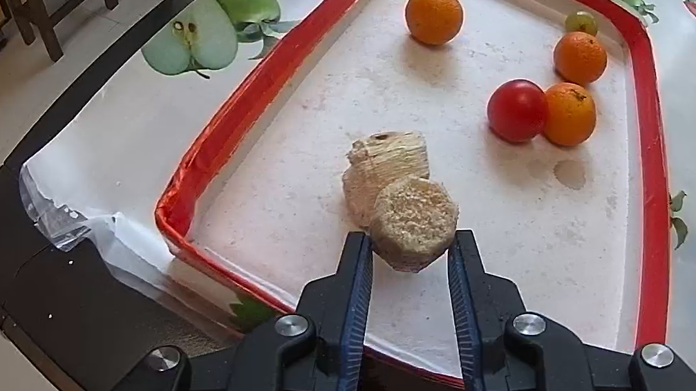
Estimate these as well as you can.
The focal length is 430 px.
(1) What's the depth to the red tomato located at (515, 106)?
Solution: It's roughly 20.8 centimetres from the lens.
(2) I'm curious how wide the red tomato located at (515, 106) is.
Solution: It's about 3.2 centimetres across.
